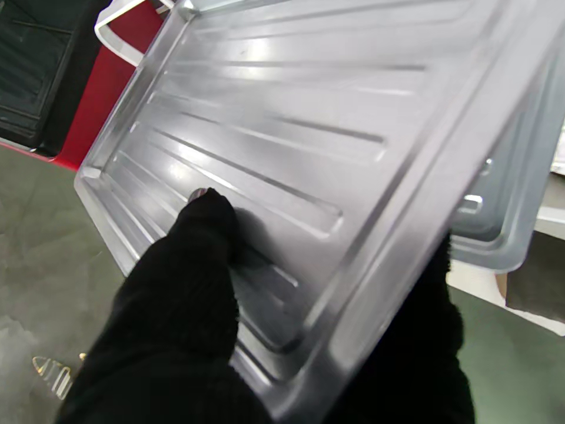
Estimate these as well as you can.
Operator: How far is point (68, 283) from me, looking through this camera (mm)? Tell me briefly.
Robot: It's about 678 mm away.
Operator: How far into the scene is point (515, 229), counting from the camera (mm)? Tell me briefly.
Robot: Roughly 174 mm from the viewpoint.
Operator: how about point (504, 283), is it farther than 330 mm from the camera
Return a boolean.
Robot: True
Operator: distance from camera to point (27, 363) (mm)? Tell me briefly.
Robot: 657 mm, roughly.
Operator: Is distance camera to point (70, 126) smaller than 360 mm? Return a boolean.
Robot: True
